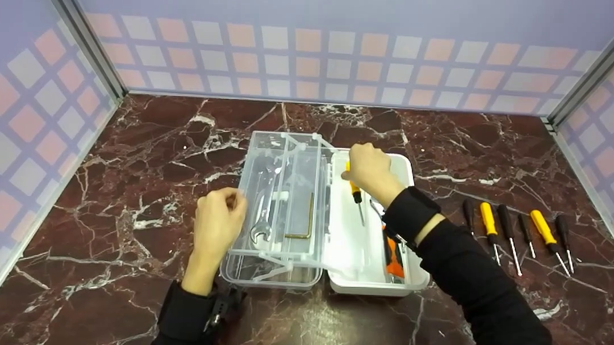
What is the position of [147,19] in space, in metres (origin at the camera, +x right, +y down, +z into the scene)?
(-0.358, -0.345, 0.702)

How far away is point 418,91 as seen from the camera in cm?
78.6

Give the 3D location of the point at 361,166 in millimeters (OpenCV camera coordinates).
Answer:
(82, -9, 447)

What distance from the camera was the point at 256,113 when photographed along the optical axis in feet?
2.53

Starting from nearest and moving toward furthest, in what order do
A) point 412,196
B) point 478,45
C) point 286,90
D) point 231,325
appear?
point 412,196, point 231,325, point 478,45, point 286,90

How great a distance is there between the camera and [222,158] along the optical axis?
2.228 feet

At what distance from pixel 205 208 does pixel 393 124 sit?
52.7cm

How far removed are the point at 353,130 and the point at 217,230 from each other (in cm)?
45.2

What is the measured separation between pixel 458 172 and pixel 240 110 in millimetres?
549

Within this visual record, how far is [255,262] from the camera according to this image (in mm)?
535

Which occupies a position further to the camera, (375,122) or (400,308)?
(375,122)

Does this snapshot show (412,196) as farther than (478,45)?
No

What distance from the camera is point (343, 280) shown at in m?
0.44

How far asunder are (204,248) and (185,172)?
0.31m

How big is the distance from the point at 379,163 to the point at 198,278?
0.29 metres

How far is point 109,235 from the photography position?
562 mm

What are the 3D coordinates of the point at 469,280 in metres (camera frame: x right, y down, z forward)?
(0.187, 0.123, 0.328)

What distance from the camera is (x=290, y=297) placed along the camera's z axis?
1.620 ft

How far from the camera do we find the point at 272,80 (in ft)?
2.62

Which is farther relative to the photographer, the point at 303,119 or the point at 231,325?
the point at 303,119

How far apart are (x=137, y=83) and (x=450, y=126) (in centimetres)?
83.7

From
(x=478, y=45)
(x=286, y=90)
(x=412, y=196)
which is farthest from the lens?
(x=286, y=90)

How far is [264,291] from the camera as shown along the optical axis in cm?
49.8
